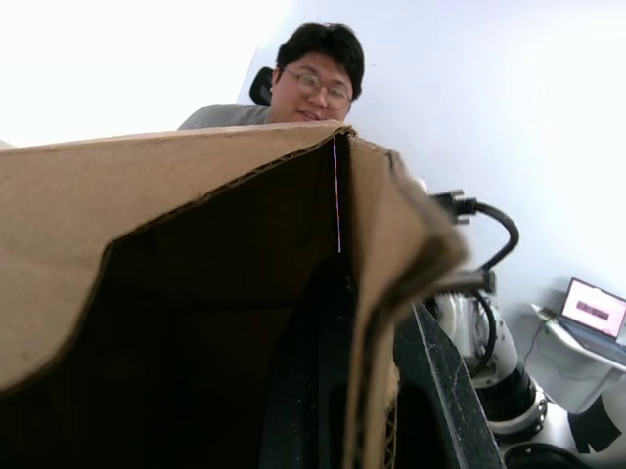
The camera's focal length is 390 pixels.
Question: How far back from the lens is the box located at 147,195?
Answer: 0.056 m.

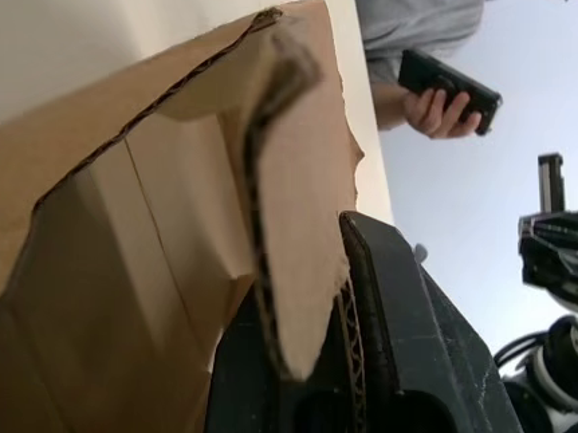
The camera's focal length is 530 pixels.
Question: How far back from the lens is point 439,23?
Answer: 0.902 m.

